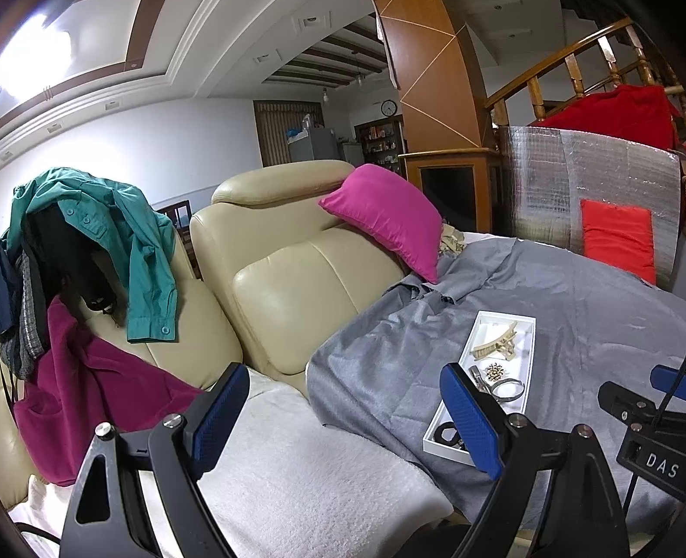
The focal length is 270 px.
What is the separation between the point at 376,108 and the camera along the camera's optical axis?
456.3 centimetres

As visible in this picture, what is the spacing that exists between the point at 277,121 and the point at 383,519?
527.2 centimetres

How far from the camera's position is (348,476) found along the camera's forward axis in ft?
1.012

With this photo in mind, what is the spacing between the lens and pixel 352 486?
291 mm

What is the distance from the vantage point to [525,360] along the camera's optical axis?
415mm

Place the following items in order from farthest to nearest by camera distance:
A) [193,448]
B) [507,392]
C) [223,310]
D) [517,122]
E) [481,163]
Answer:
[517,122] > [481,163] > [223,310] > [507,392] > [193,448]

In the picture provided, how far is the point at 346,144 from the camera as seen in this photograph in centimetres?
482.9

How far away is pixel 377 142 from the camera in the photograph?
16.096 ft

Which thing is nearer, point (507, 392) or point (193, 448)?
point (193, 448)

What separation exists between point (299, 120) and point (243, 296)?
5.061 metres

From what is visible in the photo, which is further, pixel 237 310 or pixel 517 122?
pixel 517 122

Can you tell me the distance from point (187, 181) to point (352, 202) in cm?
373.1

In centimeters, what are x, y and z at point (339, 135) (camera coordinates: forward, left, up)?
(513.1, 8.1, 308.8)

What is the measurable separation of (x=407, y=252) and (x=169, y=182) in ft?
12.629

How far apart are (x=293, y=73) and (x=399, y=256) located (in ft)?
14.379

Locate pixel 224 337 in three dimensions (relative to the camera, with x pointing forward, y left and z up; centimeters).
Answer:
(61.5, 30.0, -14.5)

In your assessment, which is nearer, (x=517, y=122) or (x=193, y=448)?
(x=193, y=448)

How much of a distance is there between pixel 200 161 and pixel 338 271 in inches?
154.69

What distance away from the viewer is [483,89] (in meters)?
0.971

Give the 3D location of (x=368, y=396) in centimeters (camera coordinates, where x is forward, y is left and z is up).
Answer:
(46.4, -4.8, -22.0)

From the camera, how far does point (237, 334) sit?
683 millimetres

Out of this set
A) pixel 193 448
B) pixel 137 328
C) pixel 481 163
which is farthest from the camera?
pixel 481 163

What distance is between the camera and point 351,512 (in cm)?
24.9
